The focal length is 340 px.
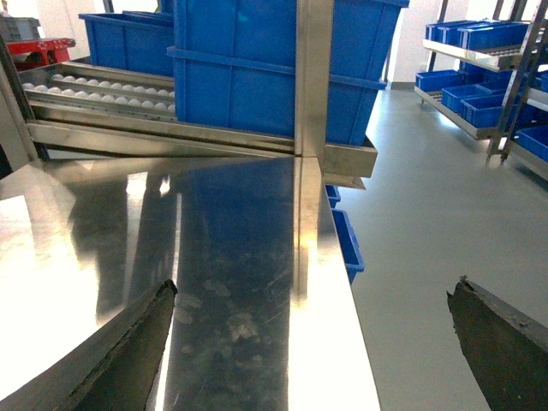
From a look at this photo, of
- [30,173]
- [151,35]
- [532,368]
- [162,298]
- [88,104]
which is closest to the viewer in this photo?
[532,368]

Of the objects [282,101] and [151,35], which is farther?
[151,35]

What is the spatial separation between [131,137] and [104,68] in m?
0.583

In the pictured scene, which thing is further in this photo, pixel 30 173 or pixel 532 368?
pixel 30 173

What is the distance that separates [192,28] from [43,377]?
78.5cm

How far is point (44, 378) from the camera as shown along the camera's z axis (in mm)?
66

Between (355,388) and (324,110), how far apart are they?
0.540 metres

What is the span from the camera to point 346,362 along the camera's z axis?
0.315 meters

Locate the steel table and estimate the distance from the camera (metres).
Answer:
[230, 256], 0.451 metres

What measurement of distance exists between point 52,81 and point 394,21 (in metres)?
0.996

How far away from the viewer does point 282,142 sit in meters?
0.785

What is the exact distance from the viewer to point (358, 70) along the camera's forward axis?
0.738m

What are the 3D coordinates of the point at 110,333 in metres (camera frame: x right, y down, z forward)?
(-0.039, 0.028, 0.078)

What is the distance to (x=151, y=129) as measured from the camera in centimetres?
77.1

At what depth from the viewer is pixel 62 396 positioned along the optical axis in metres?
0.062

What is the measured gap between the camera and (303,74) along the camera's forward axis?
0.661 meters

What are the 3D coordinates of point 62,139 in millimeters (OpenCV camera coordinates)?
(-470, -159, 741)

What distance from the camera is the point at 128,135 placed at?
75.3cm
